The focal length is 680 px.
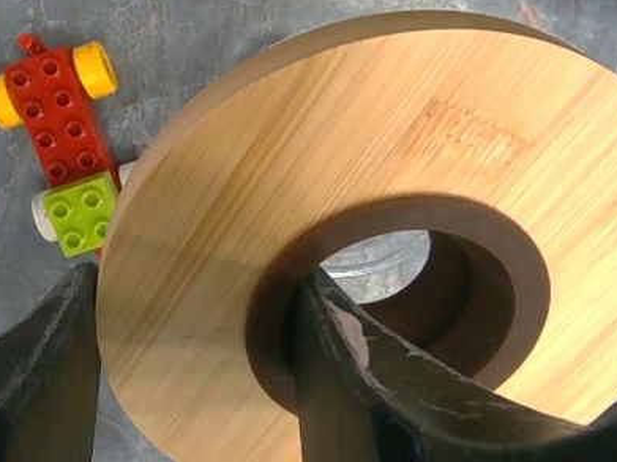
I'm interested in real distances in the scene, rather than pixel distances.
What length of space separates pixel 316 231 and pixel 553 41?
0.165 ft

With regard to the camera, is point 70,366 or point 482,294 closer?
point 70,366

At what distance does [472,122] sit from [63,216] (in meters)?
0.239

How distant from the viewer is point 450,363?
0.158 meters

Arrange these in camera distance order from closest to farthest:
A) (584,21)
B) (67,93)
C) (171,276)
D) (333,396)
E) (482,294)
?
1. (333,396)
2. (171,276)
3. (482,294)
4. (67,93)
5. (584,21)

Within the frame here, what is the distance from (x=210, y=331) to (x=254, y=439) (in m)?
0.033

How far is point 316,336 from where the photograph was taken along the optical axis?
0.116 meters

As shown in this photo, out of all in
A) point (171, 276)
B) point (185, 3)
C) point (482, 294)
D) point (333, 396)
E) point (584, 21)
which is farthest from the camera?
point (584, 21)

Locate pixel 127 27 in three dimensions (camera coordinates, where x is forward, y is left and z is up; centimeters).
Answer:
(33.6, 9.3, 10.4)

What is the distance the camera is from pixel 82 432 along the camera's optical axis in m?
0.115

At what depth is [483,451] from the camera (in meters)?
0.050

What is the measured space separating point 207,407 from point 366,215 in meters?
0.055

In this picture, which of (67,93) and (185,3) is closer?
(67,93)

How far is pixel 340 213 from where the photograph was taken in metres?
0.125

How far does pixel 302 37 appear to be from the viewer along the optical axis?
11.8 centimetres

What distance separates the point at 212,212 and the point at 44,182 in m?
0.266

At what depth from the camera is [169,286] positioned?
0.127m

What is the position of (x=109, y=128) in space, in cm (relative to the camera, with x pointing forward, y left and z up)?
(35.0, 10.6, 5.4)

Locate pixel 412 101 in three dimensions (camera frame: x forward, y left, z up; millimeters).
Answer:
(115, -17, 21)

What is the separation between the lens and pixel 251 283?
0.425ft

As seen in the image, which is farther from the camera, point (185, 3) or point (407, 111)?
point (185, 3)

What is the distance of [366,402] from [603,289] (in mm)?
81

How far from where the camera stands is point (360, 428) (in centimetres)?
8.6
